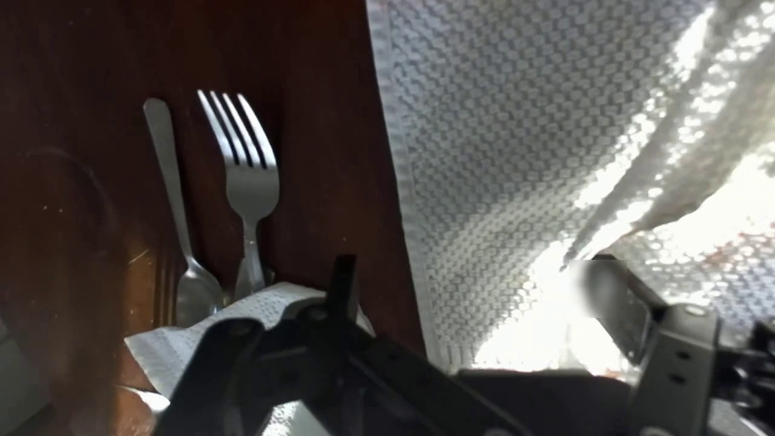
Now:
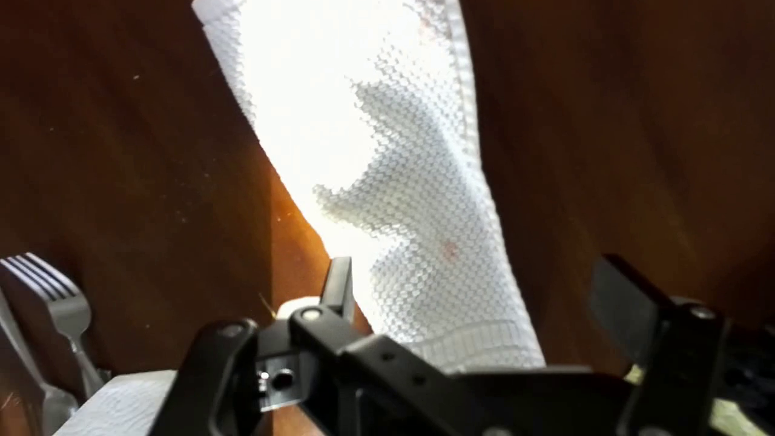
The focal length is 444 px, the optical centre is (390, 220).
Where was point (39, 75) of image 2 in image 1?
out of view
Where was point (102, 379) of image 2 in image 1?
[263, 280]
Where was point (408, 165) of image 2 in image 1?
out of view
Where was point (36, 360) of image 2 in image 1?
[188, 225]
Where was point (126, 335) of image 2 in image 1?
[314, 240]
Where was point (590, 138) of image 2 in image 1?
out of view
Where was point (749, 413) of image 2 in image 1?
on the gripper
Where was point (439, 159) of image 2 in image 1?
out of view
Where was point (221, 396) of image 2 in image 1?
on the gripper
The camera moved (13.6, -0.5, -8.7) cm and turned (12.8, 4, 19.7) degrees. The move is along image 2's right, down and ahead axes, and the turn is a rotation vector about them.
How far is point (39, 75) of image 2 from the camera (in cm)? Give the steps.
Same point in image 1: out of view, so can't triangulate
Depth: about 24.9 cm
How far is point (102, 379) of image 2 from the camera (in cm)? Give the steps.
Same point in image 1: (263, 280)
Lens distortion: small
Corrected for the turn = (263, 280) rotated by (-12.8, -4, -19.7) degrees = (267, 436)
Disparity in x = 267 - 102 = 165 px
Pixels from centre = 267 - 390 = -123 px
Depth = (focal length * move right - pixels from centre * move ahead) / disparity = (444 * 13.6 - (-123) * (-8.7)) / 165 = (6038.4 - 1070.1) / 165 = 4968.3 / 165 = 30.1 cm
